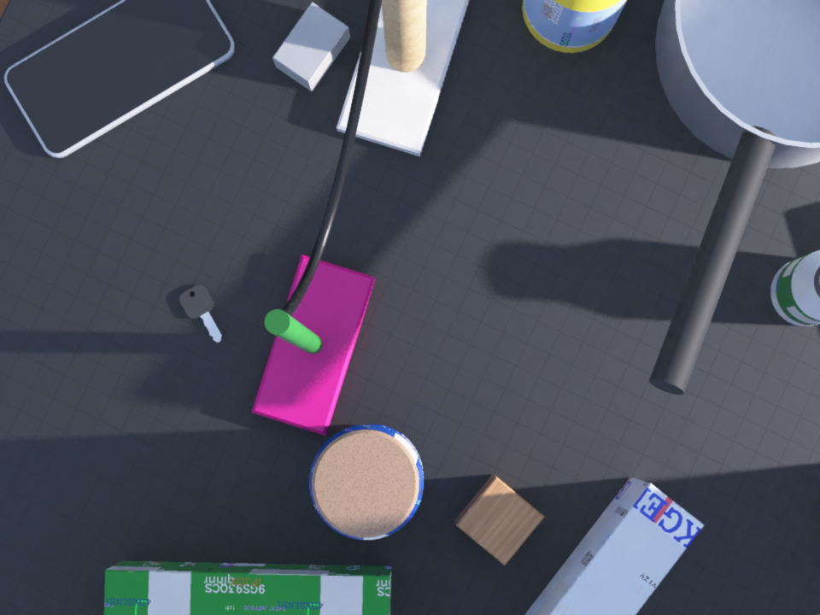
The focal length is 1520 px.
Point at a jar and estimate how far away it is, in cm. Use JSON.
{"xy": [366, 482], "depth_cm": 90.6}
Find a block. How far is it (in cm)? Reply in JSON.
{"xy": [312, 46], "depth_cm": 100.1}
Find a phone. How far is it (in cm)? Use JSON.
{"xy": [115, 68], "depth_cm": 102.2}
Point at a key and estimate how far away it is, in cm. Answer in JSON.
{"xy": [201, 308], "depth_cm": 101.5}
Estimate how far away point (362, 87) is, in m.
0.79
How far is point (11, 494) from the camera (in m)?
1.01
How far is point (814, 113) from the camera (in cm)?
102.1
